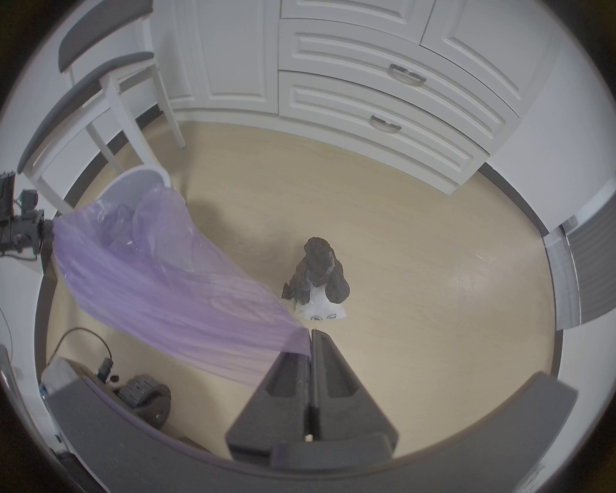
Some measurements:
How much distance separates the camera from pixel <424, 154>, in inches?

The camera is 19.2 inches from pixel <424, 154>.

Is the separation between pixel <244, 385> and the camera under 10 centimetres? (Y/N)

N

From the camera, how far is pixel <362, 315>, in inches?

I'd estimate 14.3 inches.

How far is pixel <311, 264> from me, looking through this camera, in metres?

I'd estimate 0.265 metres.

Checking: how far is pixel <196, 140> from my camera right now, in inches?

About 22.8 inches.

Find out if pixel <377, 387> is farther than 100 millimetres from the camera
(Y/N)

Y

